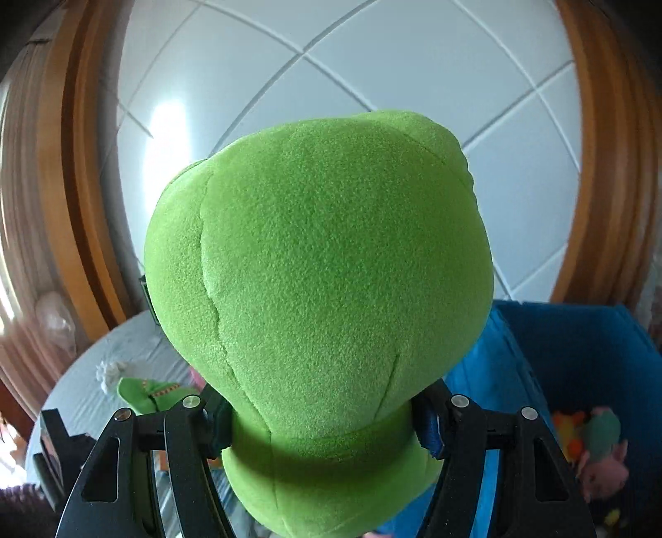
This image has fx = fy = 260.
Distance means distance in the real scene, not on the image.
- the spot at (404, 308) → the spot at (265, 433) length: 60 mm.
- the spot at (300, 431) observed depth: 68 mm.
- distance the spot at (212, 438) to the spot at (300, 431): 31 mm.
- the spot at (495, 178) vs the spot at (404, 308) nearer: The spot at (404, 308).
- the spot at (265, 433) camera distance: 72 mm.
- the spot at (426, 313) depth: 62 mm.
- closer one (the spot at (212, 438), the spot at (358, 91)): The spot at (212, 438).
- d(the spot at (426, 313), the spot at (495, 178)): 616 mm.
